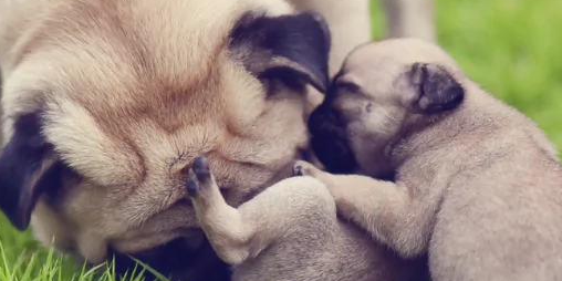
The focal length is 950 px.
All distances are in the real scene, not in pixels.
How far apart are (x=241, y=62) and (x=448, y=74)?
646mm

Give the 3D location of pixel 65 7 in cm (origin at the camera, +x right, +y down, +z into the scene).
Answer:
(-62, -38, 273)

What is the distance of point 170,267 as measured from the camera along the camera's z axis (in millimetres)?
2782

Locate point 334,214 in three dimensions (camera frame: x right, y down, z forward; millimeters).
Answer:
(146, 200, 2602)

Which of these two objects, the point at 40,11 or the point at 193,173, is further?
the point at 40,11

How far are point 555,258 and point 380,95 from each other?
81 centimetres

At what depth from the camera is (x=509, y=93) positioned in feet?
16.1

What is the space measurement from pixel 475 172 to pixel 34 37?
1.33m

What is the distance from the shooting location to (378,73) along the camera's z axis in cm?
296

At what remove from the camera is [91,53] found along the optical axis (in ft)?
8.55

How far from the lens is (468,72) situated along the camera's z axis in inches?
201

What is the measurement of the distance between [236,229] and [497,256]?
0.66m

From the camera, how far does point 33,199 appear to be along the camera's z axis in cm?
259

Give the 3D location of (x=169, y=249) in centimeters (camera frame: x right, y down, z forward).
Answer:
(-32, 31, 272)

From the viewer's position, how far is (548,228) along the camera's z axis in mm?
2398

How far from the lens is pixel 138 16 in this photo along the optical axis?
2.62m

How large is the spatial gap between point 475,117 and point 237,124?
728 millimetres

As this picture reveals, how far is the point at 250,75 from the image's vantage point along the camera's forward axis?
269 centimetres

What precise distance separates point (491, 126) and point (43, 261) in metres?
1.49
